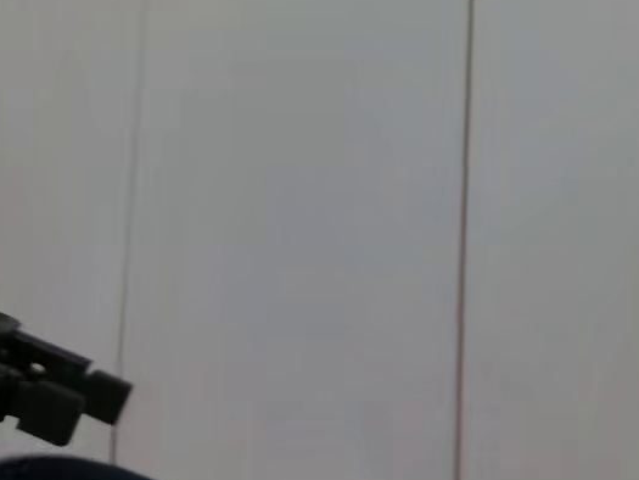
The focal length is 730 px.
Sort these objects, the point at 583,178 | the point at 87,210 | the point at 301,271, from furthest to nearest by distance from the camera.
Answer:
the point at 87,210 → the point at 301,271 → the point at 583,178

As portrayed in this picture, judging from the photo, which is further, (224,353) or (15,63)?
(15,63)

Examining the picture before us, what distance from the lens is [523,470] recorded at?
1.384 ft

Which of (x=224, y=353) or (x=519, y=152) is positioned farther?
(x=224, y=353)

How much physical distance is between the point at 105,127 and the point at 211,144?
143mm

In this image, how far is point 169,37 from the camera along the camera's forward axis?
63.0cm

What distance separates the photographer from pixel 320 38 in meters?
0.525

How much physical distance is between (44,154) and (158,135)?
0.163 m

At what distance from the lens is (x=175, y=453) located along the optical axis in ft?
1.961

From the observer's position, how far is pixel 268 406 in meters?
0.542

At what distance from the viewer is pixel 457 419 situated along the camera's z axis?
44.9 centimetres

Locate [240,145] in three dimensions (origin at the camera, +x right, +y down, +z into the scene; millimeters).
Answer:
(-61, -73, 570)

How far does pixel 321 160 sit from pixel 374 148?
0.146ft

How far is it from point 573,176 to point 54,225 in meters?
0.498

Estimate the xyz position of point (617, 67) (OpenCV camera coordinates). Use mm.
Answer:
(162, -94, 395)

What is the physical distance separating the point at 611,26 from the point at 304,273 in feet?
0.838

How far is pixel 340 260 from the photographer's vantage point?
50.7 cm

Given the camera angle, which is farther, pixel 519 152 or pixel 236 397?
pixel 236 397

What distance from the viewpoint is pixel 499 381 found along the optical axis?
0.433 m

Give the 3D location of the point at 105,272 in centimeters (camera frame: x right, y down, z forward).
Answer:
(-18.9, 2.8, 66.6)

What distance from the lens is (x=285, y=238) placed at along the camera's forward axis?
1.765ft

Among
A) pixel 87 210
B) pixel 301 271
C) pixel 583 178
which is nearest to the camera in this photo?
pixel 583 178

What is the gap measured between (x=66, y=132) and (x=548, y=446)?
20.61 inches
